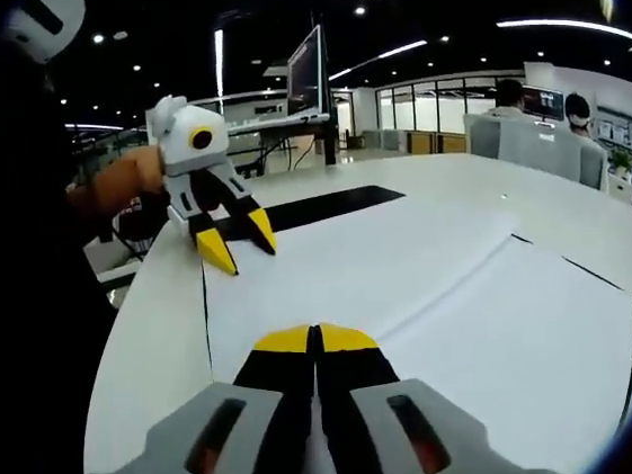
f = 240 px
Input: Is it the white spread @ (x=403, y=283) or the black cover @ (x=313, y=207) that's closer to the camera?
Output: The white spread.
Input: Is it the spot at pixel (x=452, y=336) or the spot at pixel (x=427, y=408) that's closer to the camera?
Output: The spot at pixel (x=427, y=408).
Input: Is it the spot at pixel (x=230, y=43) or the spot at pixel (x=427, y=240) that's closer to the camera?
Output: The spot at pixel (x=427, y=240).
